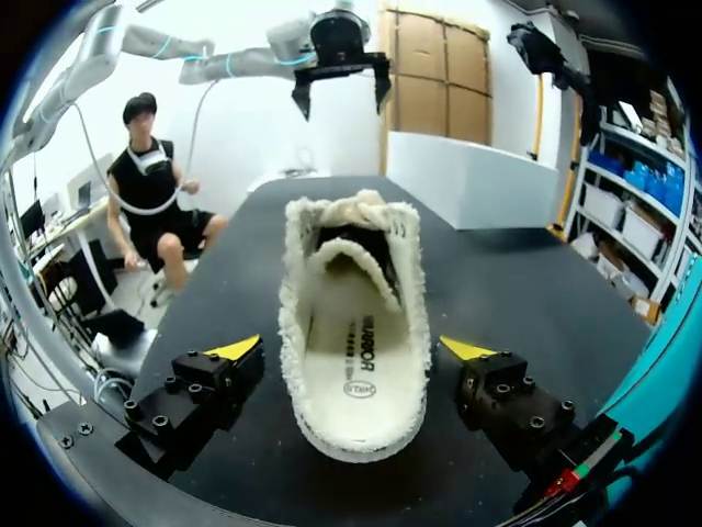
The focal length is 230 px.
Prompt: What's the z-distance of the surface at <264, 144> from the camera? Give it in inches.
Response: Relative to the camera, the surface at <264, 144> sits at a depth of 50.6 inches.

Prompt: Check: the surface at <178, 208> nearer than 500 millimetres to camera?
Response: No

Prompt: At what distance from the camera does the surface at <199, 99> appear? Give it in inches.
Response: Looking through the camera, the surface at <199, 99> is about 39.8 inches away.

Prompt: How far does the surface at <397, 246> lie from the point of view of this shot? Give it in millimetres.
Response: The surface at <397, 246> is at a depth of 154 millimetres.

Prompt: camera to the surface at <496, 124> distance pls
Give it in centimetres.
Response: The surface at <496, 124> appears at a camera distance of 120.1 centimetres.

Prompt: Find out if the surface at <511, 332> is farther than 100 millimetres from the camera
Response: Yes

